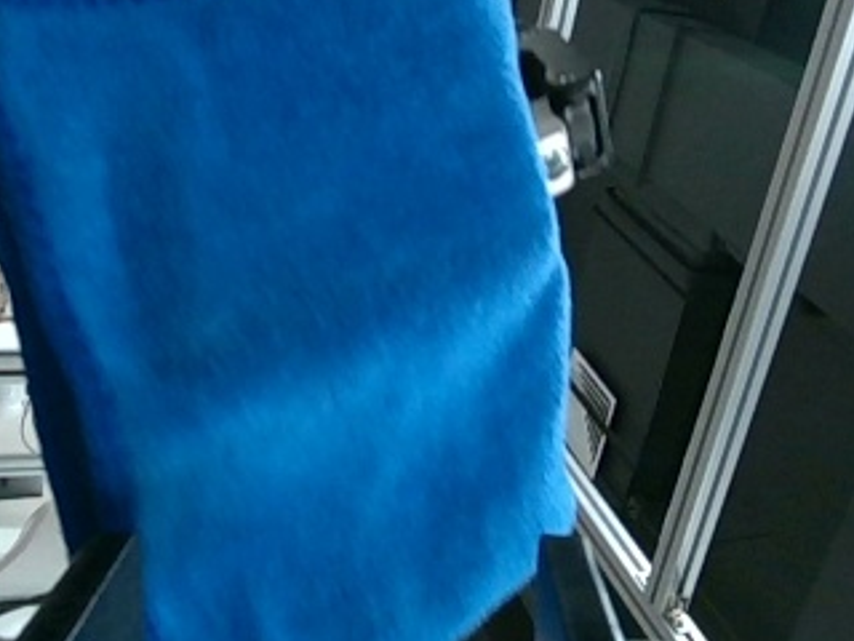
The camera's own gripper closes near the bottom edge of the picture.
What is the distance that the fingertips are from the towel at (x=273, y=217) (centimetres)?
6.5cm
